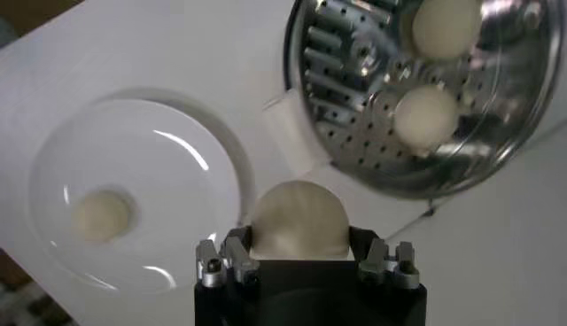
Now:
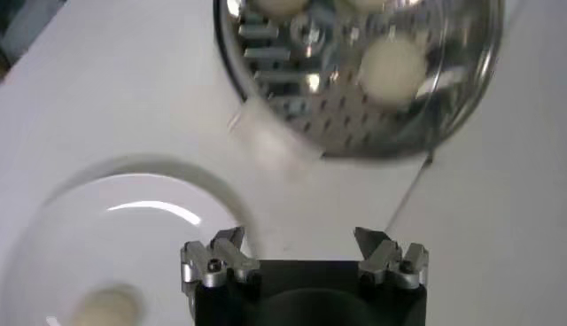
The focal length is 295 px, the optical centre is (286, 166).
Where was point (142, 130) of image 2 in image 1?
[193, 75]
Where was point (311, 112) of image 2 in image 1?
[339, 123]
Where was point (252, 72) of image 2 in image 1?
[304, 68]
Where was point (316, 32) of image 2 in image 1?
[373, 57]
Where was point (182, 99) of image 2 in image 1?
[237, 63]
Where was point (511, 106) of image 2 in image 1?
[529, 197]
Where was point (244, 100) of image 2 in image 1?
[287, 88]
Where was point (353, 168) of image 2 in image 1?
[358, 187]
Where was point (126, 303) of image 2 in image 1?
[120, 210]
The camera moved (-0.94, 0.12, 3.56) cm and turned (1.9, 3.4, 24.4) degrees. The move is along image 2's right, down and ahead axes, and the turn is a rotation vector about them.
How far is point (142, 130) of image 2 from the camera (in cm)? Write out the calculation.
In image 1: (193, 75)
Lens distortion: small
Without the rotation = (193, 75) rotated by (-1.9, -3.4, -24.4) degrees = (147, 134)
Shift in x = 147 - 142 = 5 px, too small to triangulate
Depth by eye ~ 41.2 cm
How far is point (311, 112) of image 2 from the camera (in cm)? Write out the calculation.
In image 1: (339, 123)
Lens distortion: small
Without the rotation = (339, 123) rotated by (-1.9, -3.4, -24.4) degrees = (301, 119)
Shift in x = 301 - 311 = -10 px
Pixels from centre = 301 - 286 = 15 px
Depth = (focal length * move right - pixels from centre * move ahead) / shift = (295 * (-0.94) - 15 * 3.56) / (-10) = (-277.3 - 53.4) / (-10) = -330.7 / (-10) = 33.1 cm
